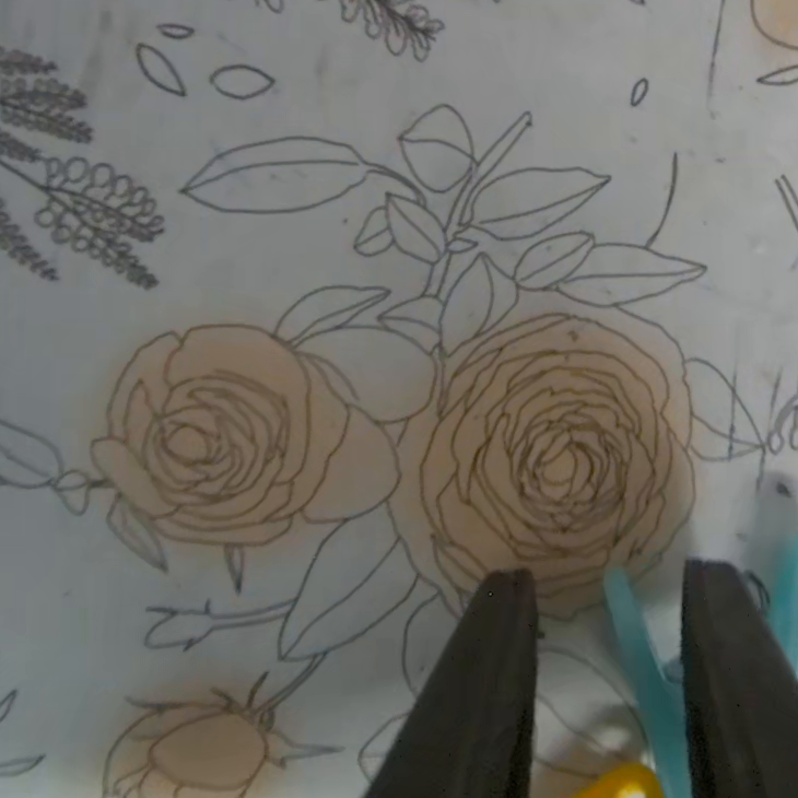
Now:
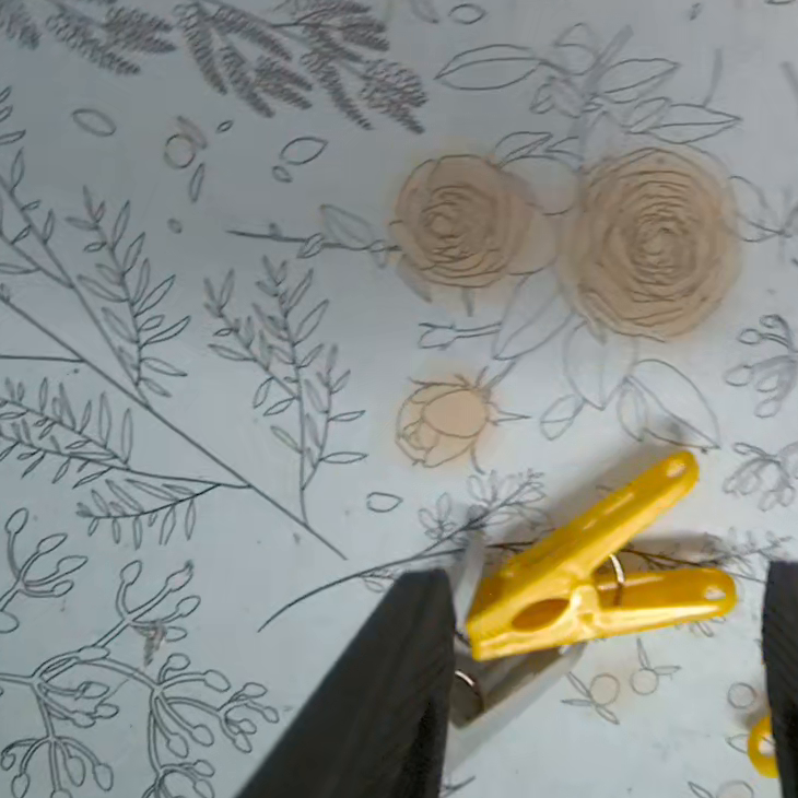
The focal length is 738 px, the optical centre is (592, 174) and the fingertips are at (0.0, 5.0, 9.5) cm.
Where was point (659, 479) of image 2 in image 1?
out of view
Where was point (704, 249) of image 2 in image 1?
[640, 474]
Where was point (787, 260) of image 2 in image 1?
[769, 488]
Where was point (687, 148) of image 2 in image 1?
[617, 313]
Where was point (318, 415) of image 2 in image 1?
out of view
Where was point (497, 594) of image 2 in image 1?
out of view
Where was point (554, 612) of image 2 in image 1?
out of view
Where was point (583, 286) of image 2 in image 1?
[437, 538]
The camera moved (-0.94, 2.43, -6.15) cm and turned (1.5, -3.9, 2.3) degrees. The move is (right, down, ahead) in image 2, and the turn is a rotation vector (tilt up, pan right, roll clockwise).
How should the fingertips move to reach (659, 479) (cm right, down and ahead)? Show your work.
Match in image 1: out of view, so can't triangulate
Depth ~ 15.2 cm
Right of the camera ~ 1.4 cm
Down from the camera ~ 5.9 cm
Offset = (right, down, depth) - fingertips = (1.4, 5.9, 15.2) - (0.0, 5.0, 9.5) = (1.4, 0.9, 5.7) cm
Between the fingers? no
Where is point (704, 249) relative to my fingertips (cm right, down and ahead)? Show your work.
Match in image 1: (640, 474)
Lens distortion: small
With the camera's turn undone = (640, 474) rotated by (-1.5, 3.9, -2.3) degrees = (704, 496)
Disparity in y = 496 - 249 = 247 px
Pixels from centre = 496 - 174 = 322 px
Depth = (focal length * move down - pixels from centre * move ahead) / disparity = (738 * 2.43 - 322 * (-6.15)) / 247 = (1793.34 - (-1980.3)) / 247 = 3773.64 / 247 = 15.3 cm
Right of the camera = (x - centre x) * depth / focal length = (704 - 592) * 15.3 / 738 = 2.3 cm
Down from the camera = (y - centre y) * depth / focal length = (249 - 174) * 15.3 / 738 = 1.6 cm
Offset = (right, down, depth) - fingertips = (2.3, 1.6, 15.3) - (0.0, 5.0, 9.5) = (2.3, -3.4, 5.8) cm
Between the fingers? no
